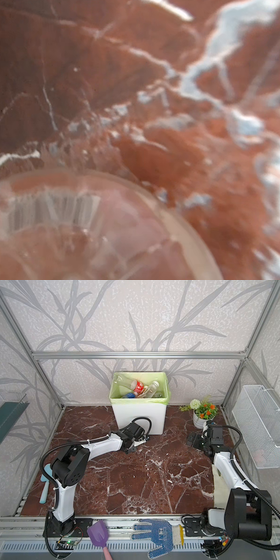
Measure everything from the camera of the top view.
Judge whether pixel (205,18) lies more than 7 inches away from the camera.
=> No
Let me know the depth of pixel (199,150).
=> 3.6 inches
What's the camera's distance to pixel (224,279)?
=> 3.9 inches
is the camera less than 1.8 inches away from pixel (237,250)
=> No
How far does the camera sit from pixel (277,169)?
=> 3.4 inches
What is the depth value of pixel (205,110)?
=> 3.5 inches
